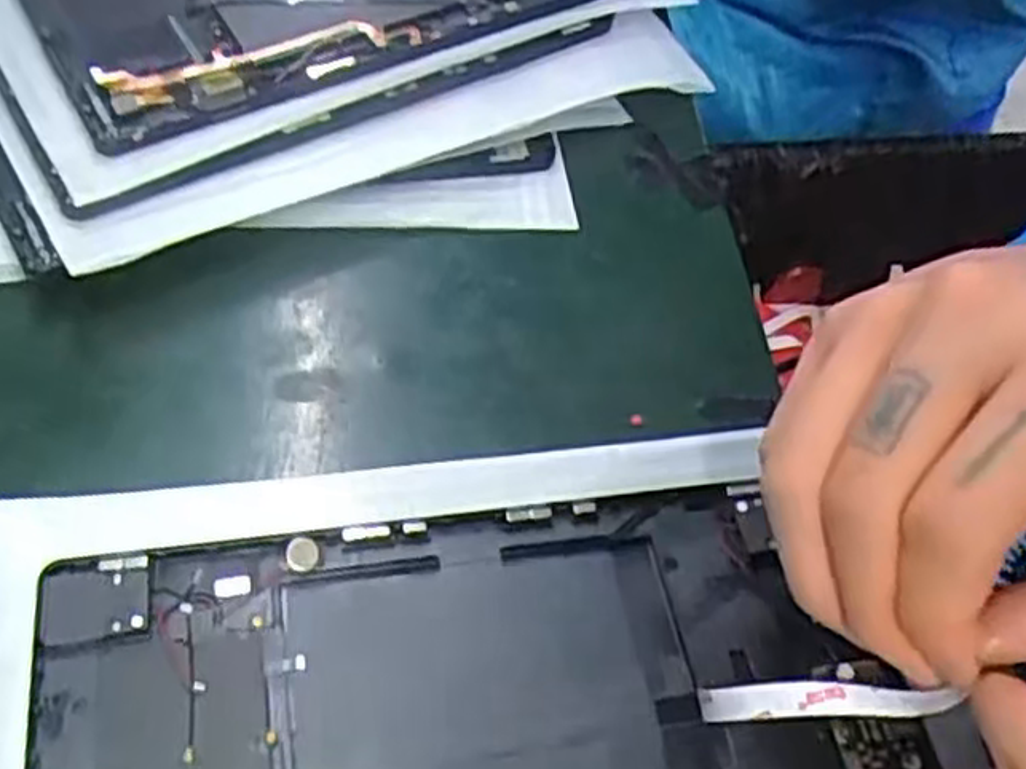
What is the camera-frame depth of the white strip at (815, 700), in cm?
24.4
